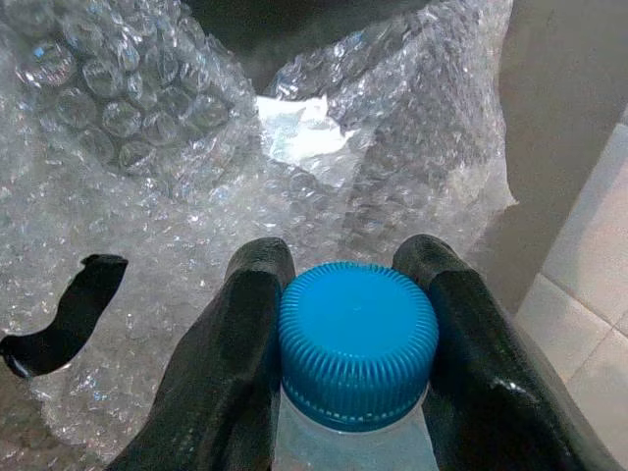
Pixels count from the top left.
Operator: Can you tell how far the spot at 42,212 is from the camera?
[1] 1.3 centimeters
[2] 2.7 centimeters
[3] 5.6 centimeters
[4] 11.8 centimeters
Robot: 4
Operator: Estimate the true distance between the spot at 80,225 and the blue cap at 357,343.
[1] 10.1 centimeters
[2] 6.1 centimeters
Robot: 1
Operator: How much distance lies between the spot at 453,29 and the spot at 352,339, point to point?
[1] 69.6 centimeters
[2] 45.2 centimeters
[3] 19.0 centimeters
[4] 29.3 centimeters
Robot: 3
Operator: The spot at 46,318 farther than the blue cap at 357,343 by?
[1] 12.7 centimeters
[2] 3.0 centimeters
[3] 6.2 centimeters
Robot: 3
Operator: Based on this photo, what's the distance between the spot at 42,212 and the spot at 153,150?
[1] 2.6 centimeters
[2] 3.7 centimeters
Robot: 2
Operator: Estimate the distance between the camera and the spot at 453,29.
[1] 43.3 centimeters
[2] 20.0 centimeters
[3] 94.1 centimeters
[4] 204.2 centimeters
Robot: 2
Operator: I'd like to know how much farther the spot at 153,150 is than the spot at 352,339 from where the camera is.
[1] 3.0 centimeters
[2] 6.0 centimeters
Robot: 2
Operator: I'd like to know which is nearer the camera: the spot at 80,225 or the spot at 89,387.
[1] the spot at 80,225
[2] the spot at 89,387
Robot: 1
